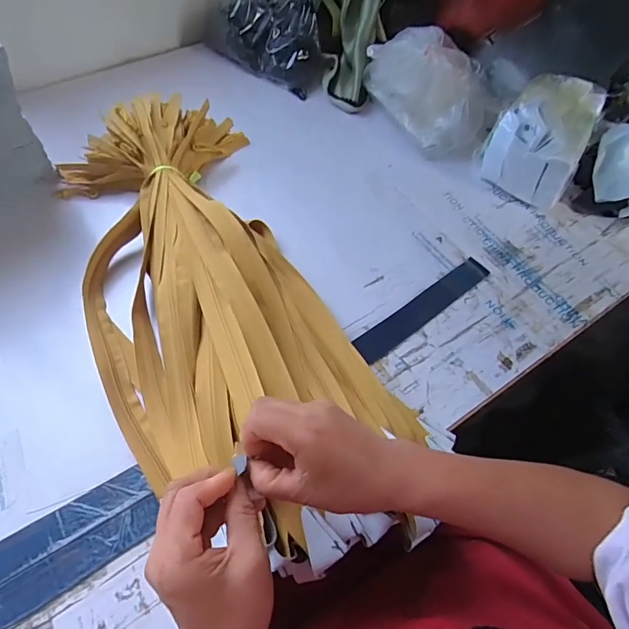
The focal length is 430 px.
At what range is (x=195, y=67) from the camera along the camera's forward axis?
85.1cm

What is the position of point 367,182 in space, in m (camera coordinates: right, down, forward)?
(0.089, -0.221, 0.710)

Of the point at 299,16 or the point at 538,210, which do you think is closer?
the point at 538,210

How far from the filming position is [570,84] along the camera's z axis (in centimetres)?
67.7

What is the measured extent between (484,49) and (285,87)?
402 mm

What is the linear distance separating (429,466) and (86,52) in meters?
0.94

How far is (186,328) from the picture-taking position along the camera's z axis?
1.583 feet

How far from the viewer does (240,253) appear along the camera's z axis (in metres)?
0.53

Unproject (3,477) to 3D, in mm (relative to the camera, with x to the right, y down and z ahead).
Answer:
(-332, 173, 454)

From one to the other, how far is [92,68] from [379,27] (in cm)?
56.3

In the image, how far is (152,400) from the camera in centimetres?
48.7

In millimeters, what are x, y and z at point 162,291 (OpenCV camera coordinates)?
(-184, -28, 516)

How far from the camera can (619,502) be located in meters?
0.33

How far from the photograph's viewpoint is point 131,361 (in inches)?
20.62

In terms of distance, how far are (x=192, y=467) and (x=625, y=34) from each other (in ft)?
3.34

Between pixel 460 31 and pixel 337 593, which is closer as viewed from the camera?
pixel 337 593

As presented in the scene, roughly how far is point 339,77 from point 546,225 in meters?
0.47

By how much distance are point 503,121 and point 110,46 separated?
73.9 cm

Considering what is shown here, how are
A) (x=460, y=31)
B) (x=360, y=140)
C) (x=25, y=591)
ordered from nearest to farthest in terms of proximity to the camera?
(x=25, y=591) → (x=360, y=140) → (x=460, y=31)

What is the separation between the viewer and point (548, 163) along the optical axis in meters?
0.63

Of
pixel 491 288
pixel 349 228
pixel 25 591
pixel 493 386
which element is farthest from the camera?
pixel 349 228

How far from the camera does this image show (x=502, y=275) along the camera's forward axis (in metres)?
0.62

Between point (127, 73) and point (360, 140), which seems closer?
point (360, 140)
